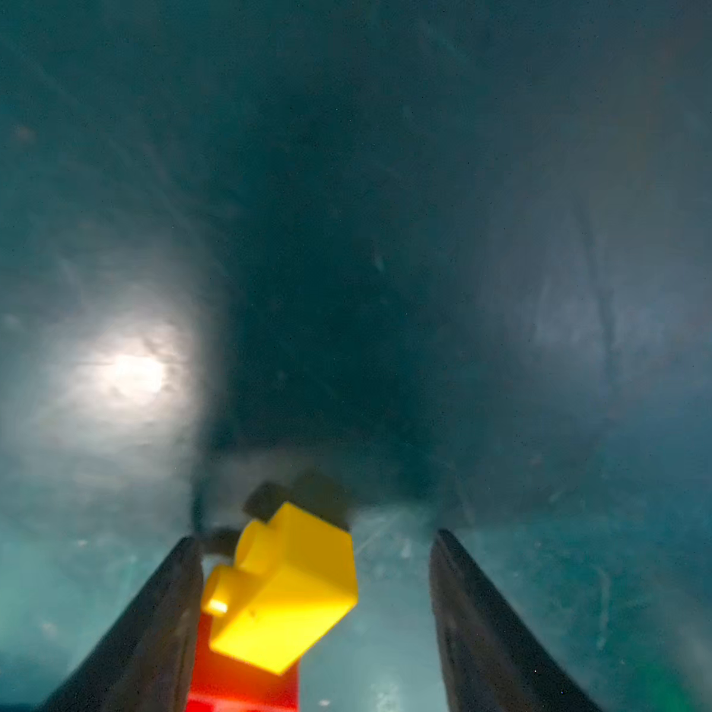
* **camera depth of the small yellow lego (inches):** 3.2
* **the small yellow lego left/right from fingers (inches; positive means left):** 0.2
